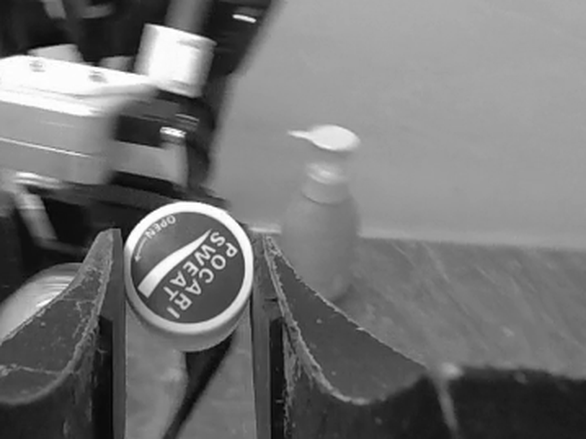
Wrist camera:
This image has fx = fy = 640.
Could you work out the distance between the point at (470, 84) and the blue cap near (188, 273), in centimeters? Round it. 74 cm
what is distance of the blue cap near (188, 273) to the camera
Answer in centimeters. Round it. 13 cm
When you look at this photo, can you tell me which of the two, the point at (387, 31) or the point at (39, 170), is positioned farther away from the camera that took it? the point at (387, 31)
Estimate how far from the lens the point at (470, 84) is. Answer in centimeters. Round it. 81 cm
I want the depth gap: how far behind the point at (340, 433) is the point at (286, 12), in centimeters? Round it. 69 cm
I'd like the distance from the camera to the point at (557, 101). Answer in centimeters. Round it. 83 cm
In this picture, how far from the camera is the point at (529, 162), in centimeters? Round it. 88 cm
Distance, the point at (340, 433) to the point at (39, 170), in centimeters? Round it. 15 cm
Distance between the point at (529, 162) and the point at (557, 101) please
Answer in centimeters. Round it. 9 cm
